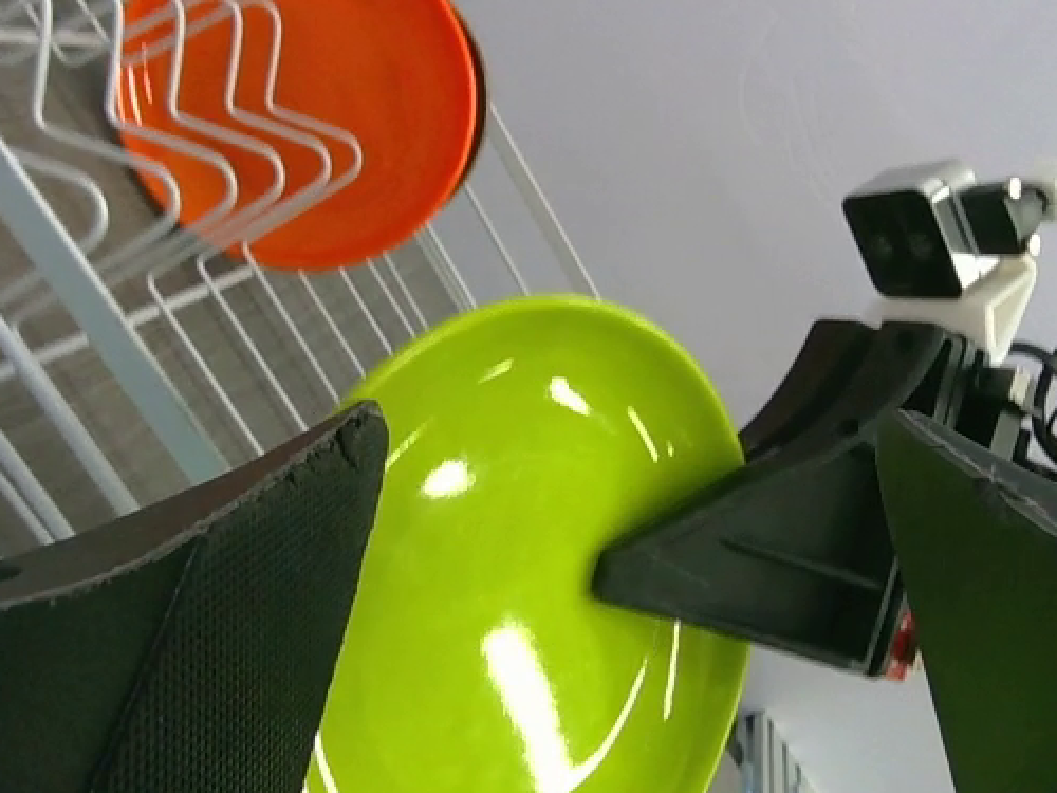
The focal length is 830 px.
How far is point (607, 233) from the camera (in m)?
0.65
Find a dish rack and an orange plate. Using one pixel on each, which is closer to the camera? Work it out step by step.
Dish rack: pixel (149, 360), depth ≈ 17.4 cm
Orange plate: pixel (373, 64), depth ≈ 35.9 cm
Comparison: 17.4 < 35.9
Answer: dish rack
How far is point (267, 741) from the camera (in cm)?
10.0
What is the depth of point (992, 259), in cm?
27.0
